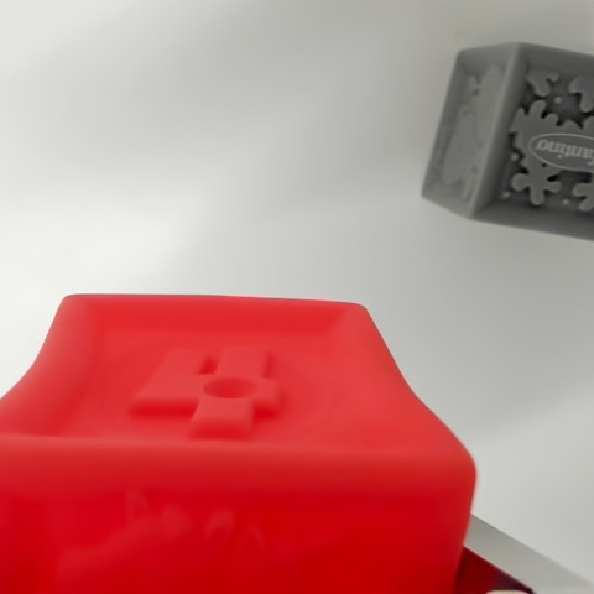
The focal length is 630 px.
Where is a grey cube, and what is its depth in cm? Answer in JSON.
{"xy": [521, 151], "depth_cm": 19.6}
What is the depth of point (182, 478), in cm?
7.0
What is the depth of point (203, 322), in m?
0.107
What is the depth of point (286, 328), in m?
0.109
